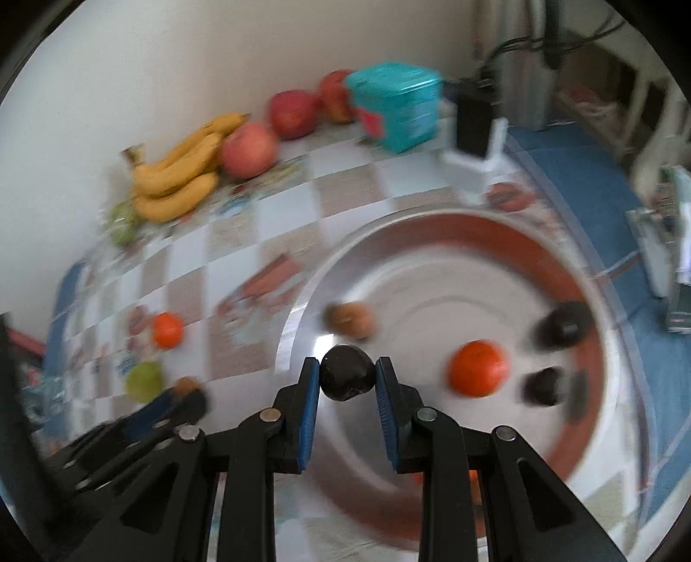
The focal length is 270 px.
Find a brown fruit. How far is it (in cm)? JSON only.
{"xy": [352, 320], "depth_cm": 17.6}
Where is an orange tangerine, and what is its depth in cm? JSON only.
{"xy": [477, 374], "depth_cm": 13.5}
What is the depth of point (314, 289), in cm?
18.1
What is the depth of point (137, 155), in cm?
27.1
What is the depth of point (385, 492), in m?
0.140
